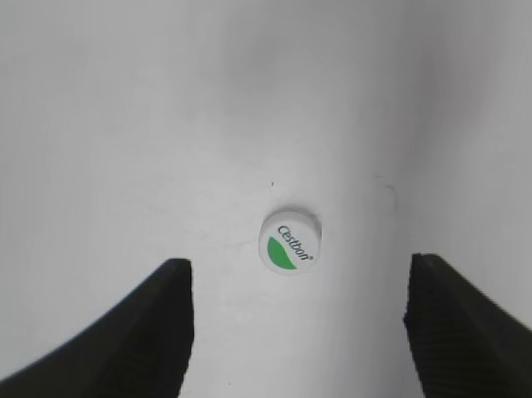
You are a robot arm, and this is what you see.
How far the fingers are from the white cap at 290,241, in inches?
4.2 inches.

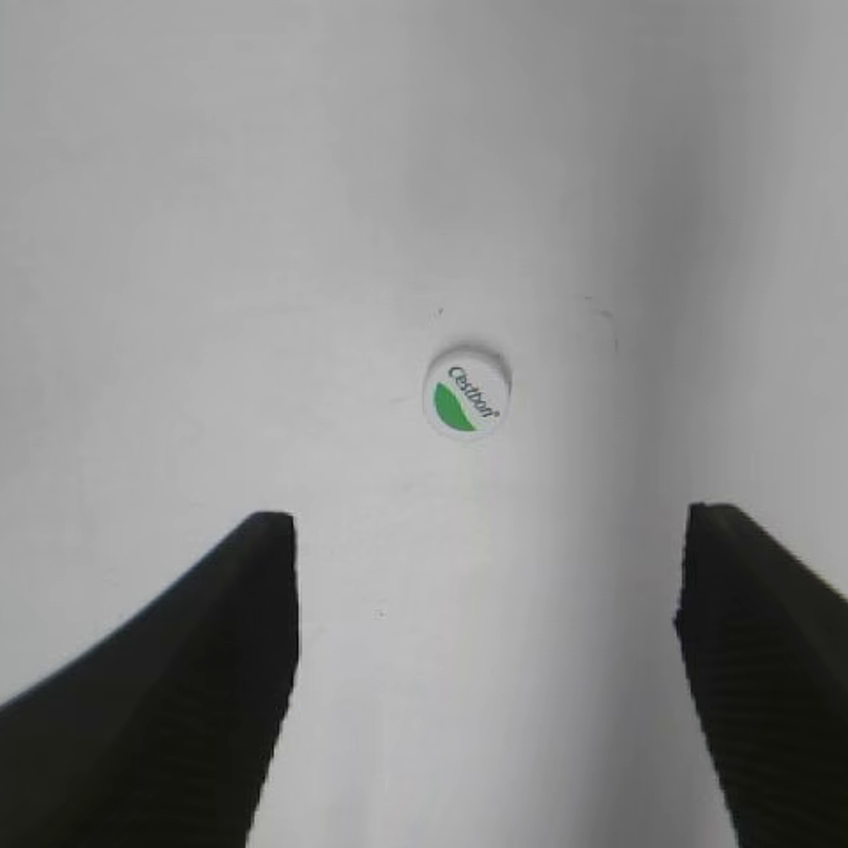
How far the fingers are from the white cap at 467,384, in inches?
6.9 inches.

